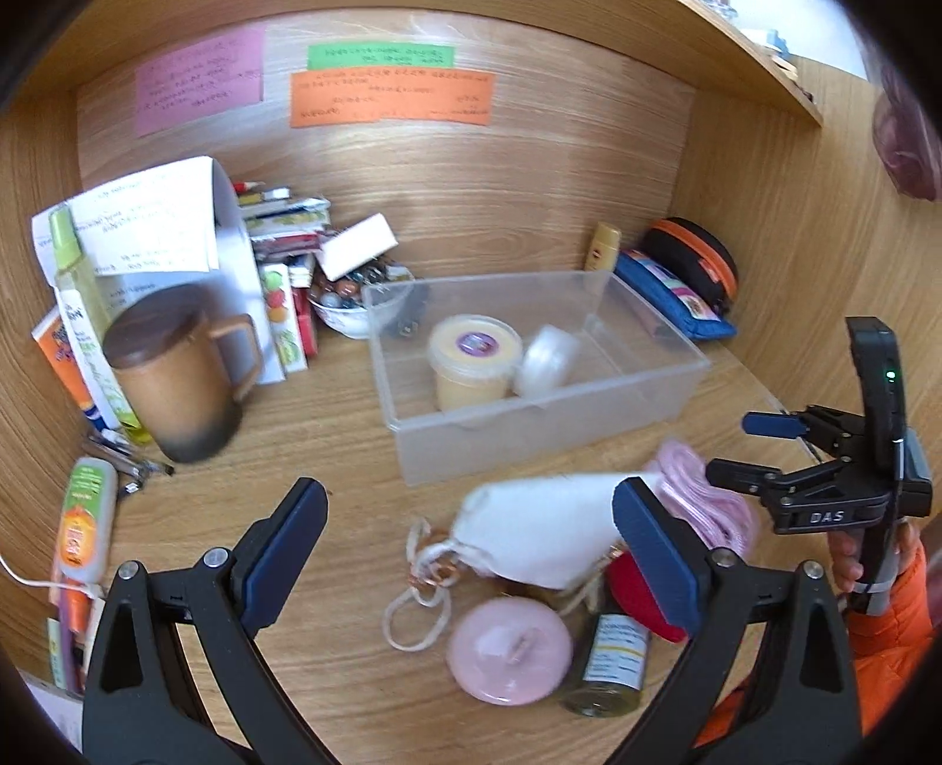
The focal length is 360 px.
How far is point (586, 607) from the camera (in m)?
0.18
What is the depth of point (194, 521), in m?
0.19
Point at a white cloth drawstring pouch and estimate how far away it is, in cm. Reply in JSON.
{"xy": [544, 532], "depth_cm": 14.0}
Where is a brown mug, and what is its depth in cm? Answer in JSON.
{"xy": [162, 352], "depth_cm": 16.3}
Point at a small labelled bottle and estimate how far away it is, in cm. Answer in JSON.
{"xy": [600, 649], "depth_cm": 12.7}
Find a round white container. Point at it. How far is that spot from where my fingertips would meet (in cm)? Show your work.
Where the fingertips would meet: pixel (469, 474), depth ≈ 13.1 cm
Round white container: pixel (476, 354), depth ≈ 25.1 cm
Forward = object depth - fingertip depth = 25.1 - 13.1 = 12.0 cm
Right of the fingertips ≈ 0.4 cm
Down from the fingertips ≈ -5.3 cm
Distance = √(forward² + right² + down²) = √(12.0² + 0.4² + (-5.3)²) = 13.1 cm
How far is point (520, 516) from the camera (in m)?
0.14
